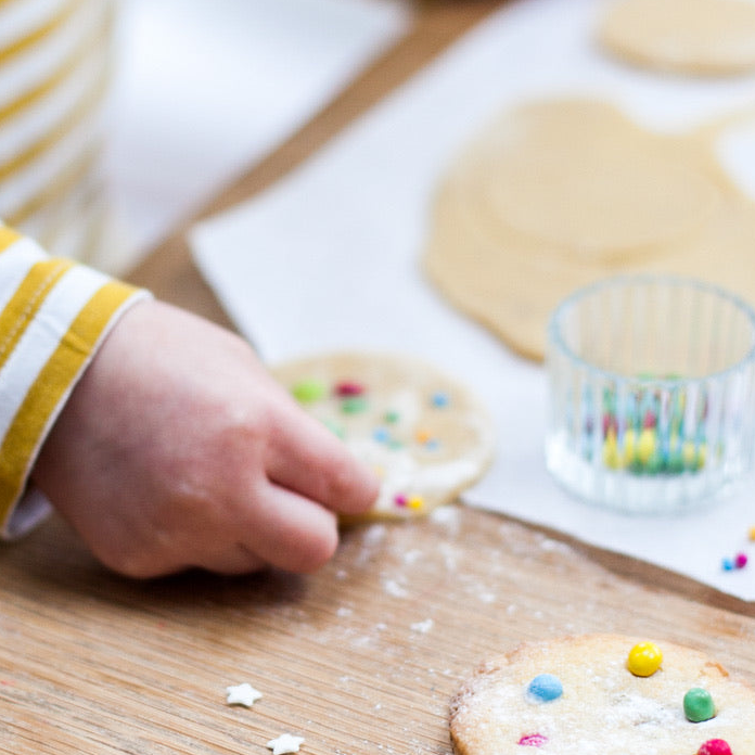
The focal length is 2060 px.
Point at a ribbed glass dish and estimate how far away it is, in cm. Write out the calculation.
Pixel: (652, 392)
Endpoints: (624, 509), (681, 280)
Apparent span = sqrt((681 - 624)^2 + (509 - 280)^2) = 236 px
Physical span: about 6.3 cm
Distance = focal length * physical span / apparent span = 2060 * 6.3 / 236 = 55.0 cm
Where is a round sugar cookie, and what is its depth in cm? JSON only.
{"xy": [622, 744], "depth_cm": 46.9}
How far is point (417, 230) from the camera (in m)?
0.68
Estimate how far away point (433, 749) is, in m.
0.47
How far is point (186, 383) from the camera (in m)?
0.52
